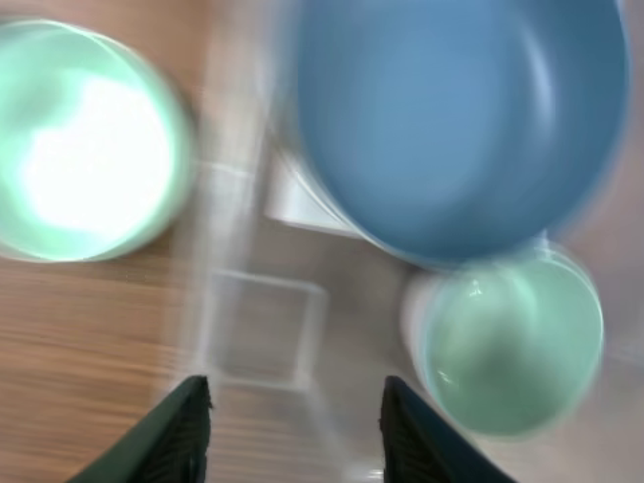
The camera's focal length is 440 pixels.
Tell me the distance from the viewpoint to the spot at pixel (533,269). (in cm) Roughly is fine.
30 cm
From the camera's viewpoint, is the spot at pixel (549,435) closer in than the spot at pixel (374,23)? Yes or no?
no
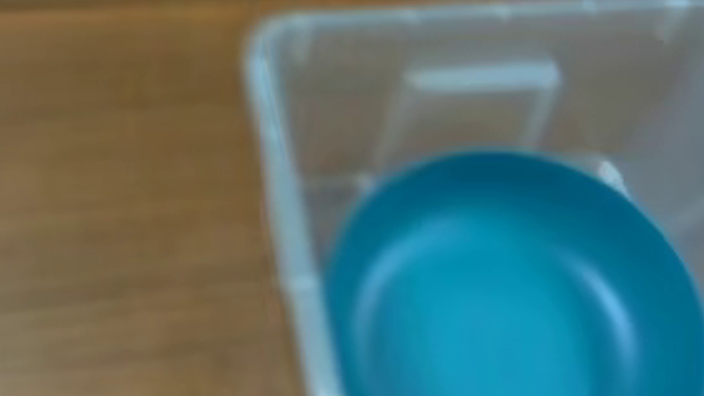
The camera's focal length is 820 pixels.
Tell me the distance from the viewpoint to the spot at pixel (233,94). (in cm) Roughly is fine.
57 cm
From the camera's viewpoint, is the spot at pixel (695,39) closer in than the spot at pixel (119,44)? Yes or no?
yes
